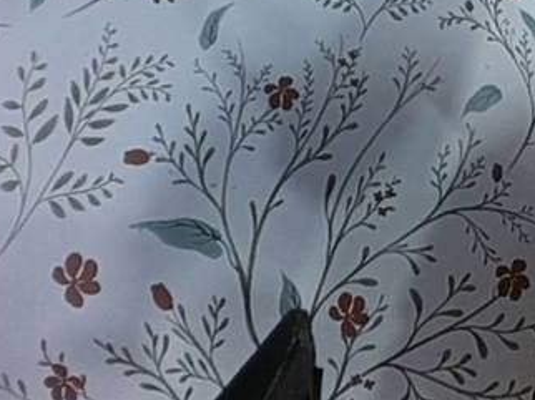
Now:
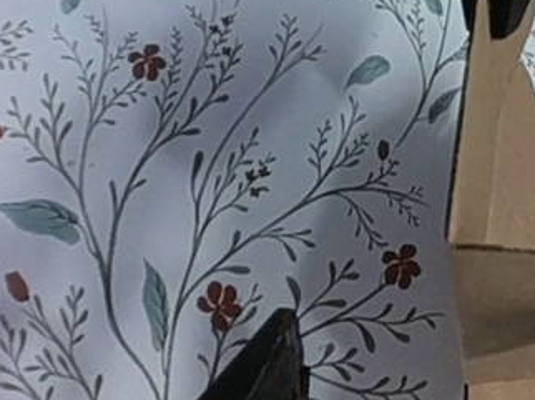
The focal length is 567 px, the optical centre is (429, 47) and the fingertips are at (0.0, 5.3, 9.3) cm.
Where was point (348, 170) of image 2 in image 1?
[465, 191]
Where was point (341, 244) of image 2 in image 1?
[459, 259]
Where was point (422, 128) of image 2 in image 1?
[532, 152]
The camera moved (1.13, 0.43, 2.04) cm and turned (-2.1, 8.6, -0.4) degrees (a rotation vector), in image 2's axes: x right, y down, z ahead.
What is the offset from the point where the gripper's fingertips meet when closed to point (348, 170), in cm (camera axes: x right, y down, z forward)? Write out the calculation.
In image 1: (465, 191)
Lens distortion: too large to triangulate
Depth ≈ 21.6 cm
Right of the camera ≈ -3.2 cm
Down from the camera ≈ 4.8 cm
Offset = (right, down, depth) - fingertips = (-3.2, 4.8, 21.6) - (0.0, 5.3, 9.3) = (-3.2, -0.5, 12.3) cm
Is that point where the fingertips would close? no
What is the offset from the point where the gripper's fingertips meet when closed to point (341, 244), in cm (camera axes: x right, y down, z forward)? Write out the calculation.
In image 1: (459, 259)
Lens distortion: too large to triangulate
Depth ≈ 20.0 cm
Right of the camera ≈ -3.3 cm
Down from the camera ≈ 7.3 cm
Offset = (right, down, depth) - fingertips = (-3.3, 7.3, 20.0) - (0.0, 5.3, 9.3) = (-3.3, 2.0, 10.7) cm
Is that point where the fingertips would close? no
